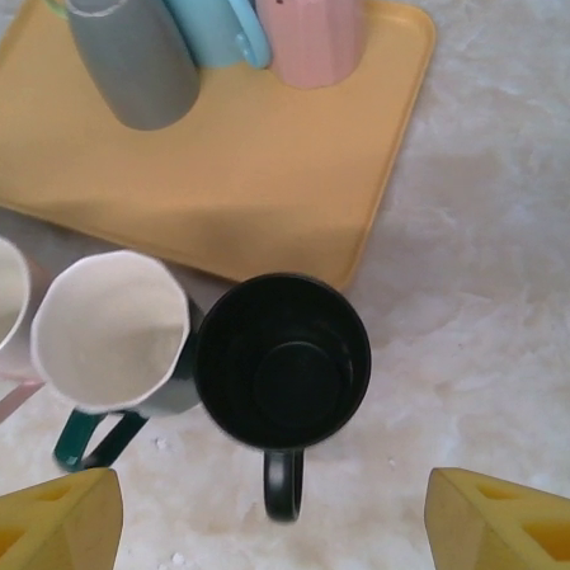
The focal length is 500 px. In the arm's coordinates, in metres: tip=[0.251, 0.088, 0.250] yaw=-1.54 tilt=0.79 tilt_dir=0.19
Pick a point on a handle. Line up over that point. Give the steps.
Handle: at (283, 463)
Where the gripper would land: (329, 477)
Error right in the image: about -0.018 m
Error up in the image: about 0.007 m
Image right, in the arm's axes = (cos(yaw), sin(yaw)) = (cos(-1.54), sin(-1.54)) = (0.031, -1.000)
Image up, in the arm's axes = (-sin(yaw), cos(yaw)) = (1.000, 0.031)
Move = error right * image right + error up * image up = -0.018 * (0.031, -1.000) + 0.007 * (1.000, 0.031) = (0.006, 0.018) m
Target = tip + move = (0.251, 0.088) + (0.006, 0.018) = (0.257, 0.106) m
Distance to move = sqrt(0.006^2 + 0.018^2) = 0.019 m
Lined up already (within 0.02 m)? 0.019 < 0.02, so yes
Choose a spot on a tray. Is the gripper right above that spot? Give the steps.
Tray: at (265, 183)
Where the gripper would land: (329, 477)
Error right in the image: about -0.039 m
Error up in the image: about 0.215 m
Image right, in the arm's axes = (cos(yaw), sin(yaw)) = (cos(-1.54), sin(-1.54)) = (0.031, -1.000)
Image up, in the arm's axes = (-sin(yaw), cos(yaw)) = (1.000, 0.031)
Move = error right * image right + error up * image up = -0.039 * (0.031, -1.000) + 0.215 * (1.000, 0.031) = (0.214, 0.046) m
Target = tip + move = (0.251, 0.088) + (0.214, 0.046) = (0.465, 0.134) m
Distance to move = sqrt(0.214^2 + 0.046^2) = 0.219 m
Lined up (within 0.02 m)? 0.219 >= 0.02, so no
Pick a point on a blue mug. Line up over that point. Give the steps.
Blue mug: at (221, 28)
Where the gripper would land: (329, 477)
Error right in the image: about -0.068 m
Error up in the image: about 0.334 m
Image right, in the arm's axes = (cos(yaw), sin(yaw)) = (cos(-1.54), sin(-1.54)) = (0.031, -1.000)
Image up, in the arm's axes = (-sin(yaw), cos(yaw)) = (1.000, 0.031)
Move = error right * image right + error up * image up = -0.068 * (0.031, -1.000) + 0.334 * (1.000, 0.031) = (0.332, 0.078) m
Target = tip + move = (0.251, 0.088) + (0.332, 0.078) = (0.583, 0.166) m
Distance to move = sqrt(0.332^2 + 0.078^2) = 0.341 m
Lined up already (within 0.02 m)? 0.341 >= 0.02, so no
